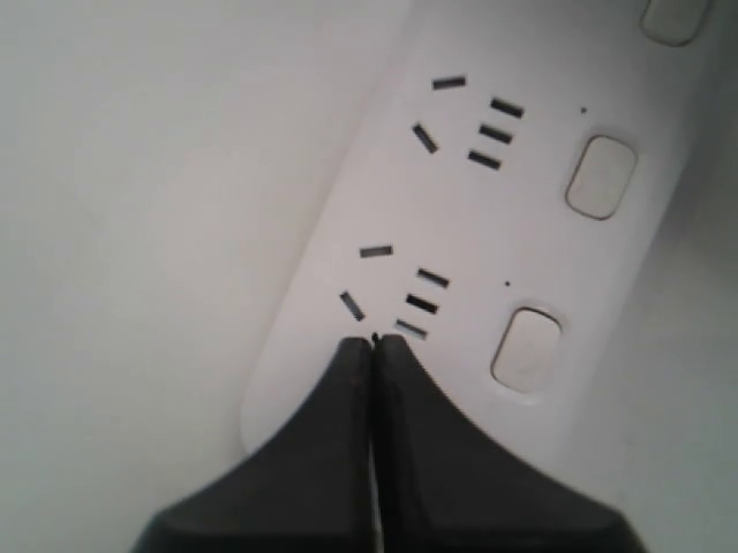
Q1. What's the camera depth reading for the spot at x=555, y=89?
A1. 123 mm.

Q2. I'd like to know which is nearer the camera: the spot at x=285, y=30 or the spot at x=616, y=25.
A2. The spot at x=616, y=25.

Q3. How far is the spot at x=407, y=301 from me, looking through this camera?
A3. 122 mm.

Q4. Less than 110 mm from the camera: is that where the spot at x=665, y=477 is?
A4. No.

